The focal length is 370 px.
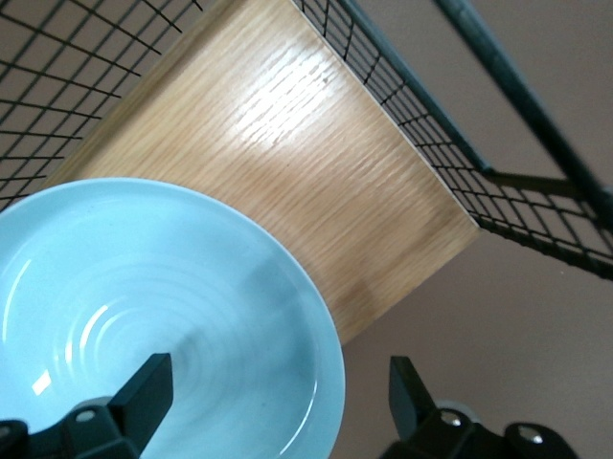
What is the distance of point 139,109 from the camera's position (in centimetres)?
16.0

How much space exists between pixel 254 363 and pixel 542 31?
1.089ft

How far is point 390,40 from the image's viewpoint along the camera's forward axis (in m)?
0.30

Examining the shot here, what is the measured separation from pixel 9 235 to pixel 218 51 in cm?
11.8

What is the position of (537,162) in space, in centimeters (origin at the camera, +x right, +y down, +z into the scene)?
(19.6, -5.9, 31.5)

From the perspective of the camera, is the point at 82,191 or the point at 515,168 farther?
the point at 515,168

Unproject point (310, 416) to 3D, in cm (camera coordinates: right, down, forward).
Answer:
(0.1, 8.9, 17.7)

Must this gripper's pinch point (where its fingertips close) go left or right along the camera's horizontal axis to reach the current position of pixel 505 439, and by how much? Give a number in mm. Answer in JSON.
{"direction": "right", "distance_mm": 63}

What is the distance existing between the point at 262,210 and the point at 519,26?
0.28 metres

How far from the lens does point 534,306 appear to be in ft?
1.11

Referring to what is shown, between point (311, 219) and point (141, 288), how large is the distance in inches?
3.36

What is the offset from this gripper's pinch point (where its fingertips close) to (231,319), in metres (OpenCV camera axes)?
(-0.025, -0.018, 0.009)

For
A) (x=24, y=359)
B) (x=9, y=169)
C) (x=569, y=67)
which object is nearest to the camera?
(x=24, y=359)

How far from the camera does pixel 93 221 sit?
16.1 cm

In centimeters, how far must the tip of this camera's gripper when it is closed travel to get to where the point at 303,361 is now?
1.4

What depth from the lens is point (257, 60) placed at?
6.09 inches

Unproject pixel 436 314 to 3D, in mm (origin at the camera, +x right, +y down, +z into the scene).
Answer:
(119, 78, 344)

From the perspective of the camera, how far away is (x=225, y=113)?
0.16m

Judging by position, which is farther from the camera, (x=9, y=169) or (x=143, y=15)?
(x=9, y=169)

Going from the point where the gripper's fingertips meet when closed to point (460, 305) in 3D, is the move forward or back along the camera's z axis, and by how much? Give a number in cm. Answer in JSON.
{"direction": "forward", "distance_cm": 17.8}

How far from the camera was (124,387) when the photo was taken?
4.82 inches

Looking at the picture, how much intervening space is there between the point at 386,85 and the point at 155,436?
28.7 cm

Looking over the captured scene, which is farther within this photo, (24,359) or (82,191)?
(24,359)

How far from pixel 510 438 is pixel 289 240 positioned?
108 mm

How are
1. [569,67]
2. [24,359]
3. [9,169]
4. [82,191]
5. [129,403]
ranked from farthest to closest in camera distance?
[9,169], [569,67], [24,359], [82,191], [129,403]

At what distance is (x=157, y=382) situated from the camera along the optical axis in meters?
0.14

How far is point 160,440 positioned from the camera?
0.18 m
